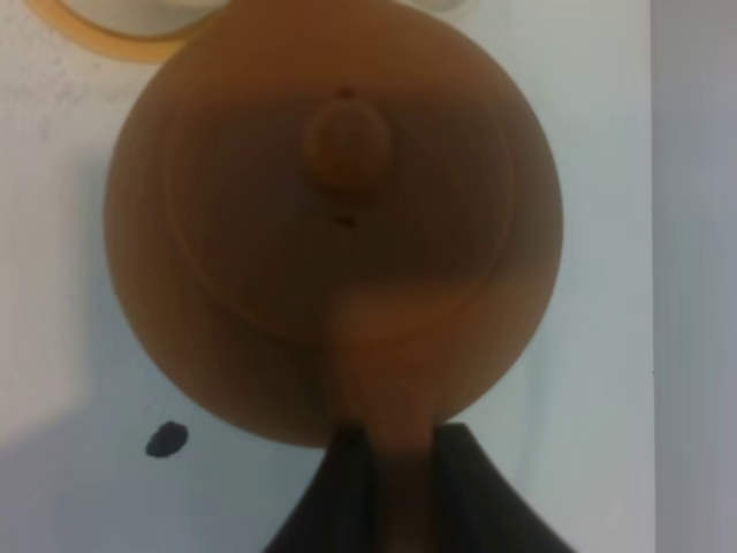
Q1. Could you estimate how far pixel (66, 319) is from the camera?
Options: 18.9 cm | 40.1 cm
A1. 18.9 cm

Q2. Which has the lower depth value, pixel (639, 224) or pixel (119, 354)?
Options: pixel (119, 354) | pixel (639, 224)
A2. pixel (119, 354)

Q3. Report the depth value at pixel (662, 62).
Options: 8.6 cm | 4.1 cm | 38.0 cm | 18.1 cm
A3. 38.0 cm

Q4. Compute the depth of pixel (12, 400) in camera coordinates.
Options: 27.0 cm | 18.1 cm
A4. 18.1 cm

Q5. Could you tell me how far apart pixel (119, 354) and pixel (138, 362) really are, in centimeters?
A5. 0.6 cm.

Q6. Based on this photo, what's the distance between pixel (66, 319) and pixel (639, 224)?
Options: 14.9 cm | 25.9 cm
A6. 25.9 cm

